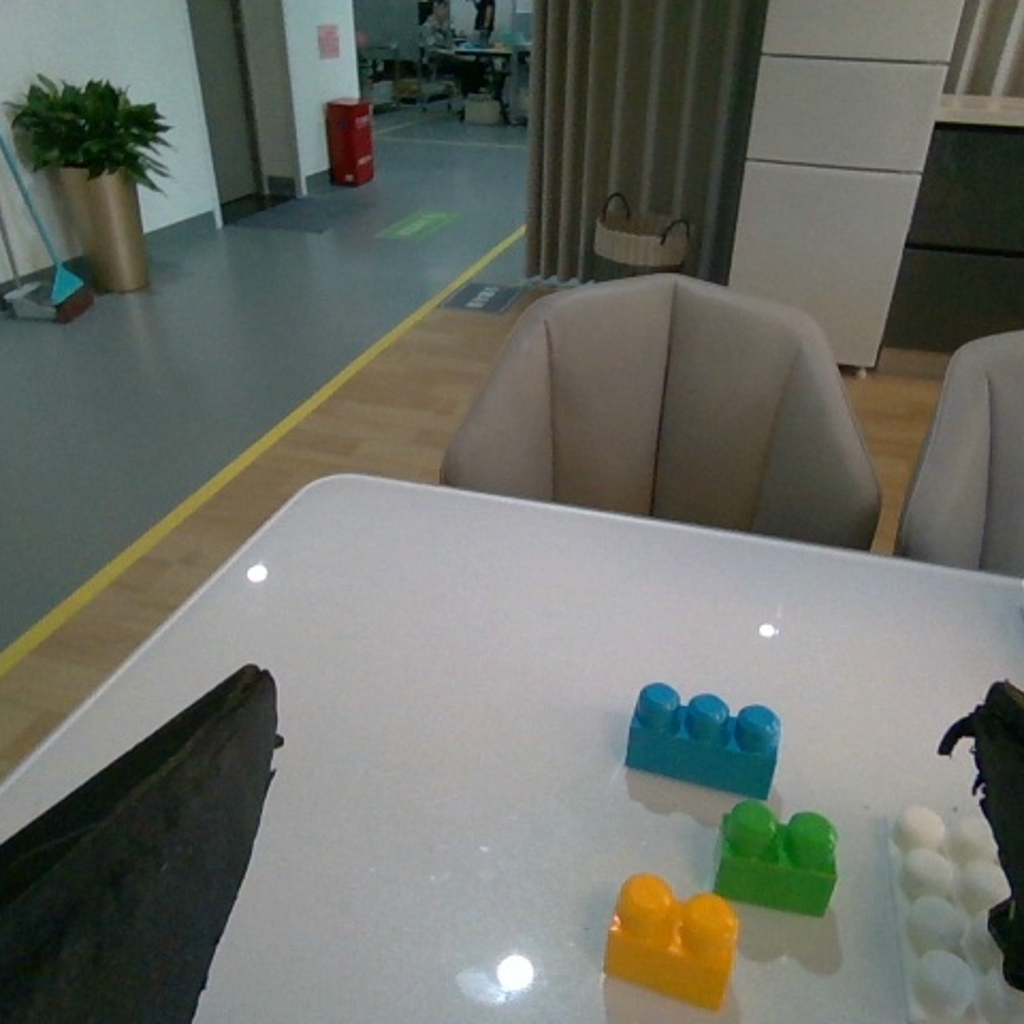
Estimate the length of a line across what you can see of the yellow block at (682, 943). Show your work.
Physical size ≈ 6.0 cm
Edges: (613, 923), (734, 959)
Size in the image = √((734 − 613)² + (959 − 923)²) = 126 px
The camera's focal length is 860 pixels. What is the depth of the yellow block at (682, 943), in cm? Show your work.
Distance = focal length × physical size ÷ size in the image = 860 × 6.0 ÷ 126 = 41.0 cm
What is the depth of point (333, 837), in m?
0.53
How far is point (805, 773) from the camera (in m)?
0.58
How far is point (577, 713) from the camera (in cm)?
62.4
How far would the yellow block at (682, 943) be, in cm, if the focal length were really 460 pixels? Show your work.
Distance = focal length × physical size ÷ size in the image = 460 × 6.0 ÷ 126 = 21.9 cm
